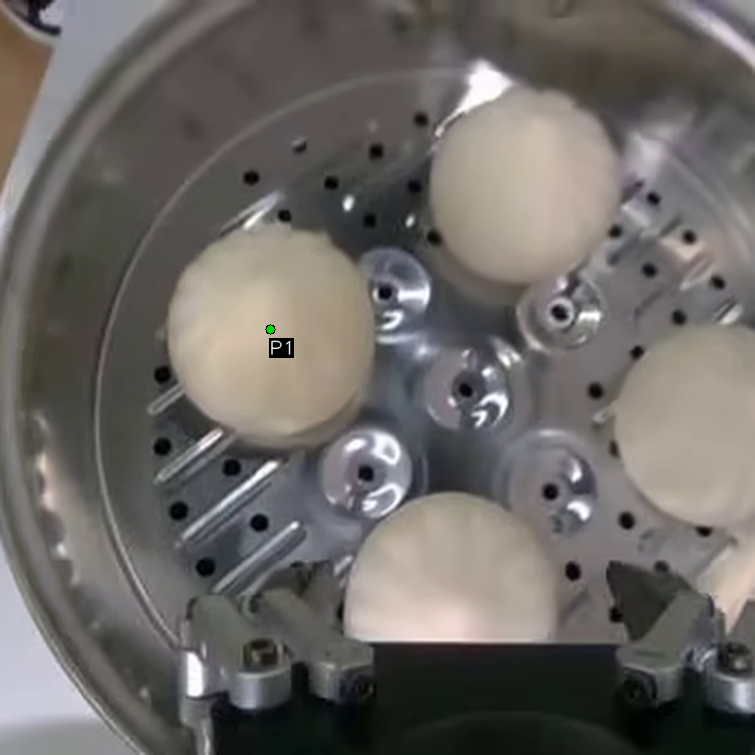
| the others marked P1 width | 7 centimetres |
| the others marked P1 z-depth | 25 centimetres |
